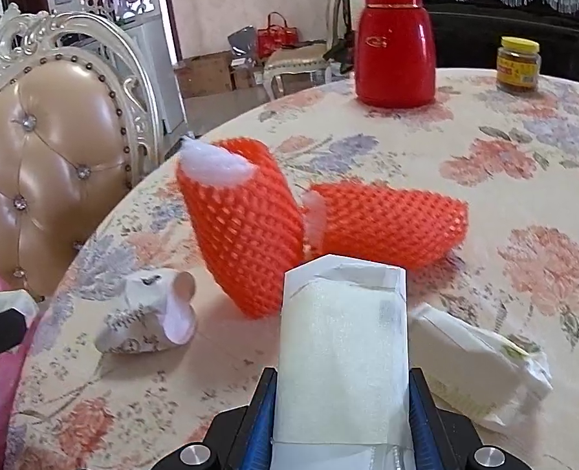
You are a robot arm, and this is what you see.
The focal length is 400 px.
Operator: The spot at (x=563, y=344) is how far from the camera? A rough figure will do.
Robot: around 220 millimetres
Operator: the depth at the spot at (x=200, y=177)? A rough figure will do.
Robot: around 227 millimetres
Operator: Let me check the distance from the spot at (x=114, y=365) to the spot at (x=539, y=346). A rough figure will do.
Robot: around 307 millimetres
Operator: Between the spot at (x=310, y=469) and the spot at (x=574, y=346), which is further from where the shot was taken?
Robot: the spot at (x=574, y=346)
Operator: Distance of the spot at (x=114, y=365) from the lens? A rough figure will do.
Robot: around 270 millimetres
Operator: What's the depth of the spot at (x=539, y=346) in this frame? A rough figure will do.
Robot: around 224 millimetres
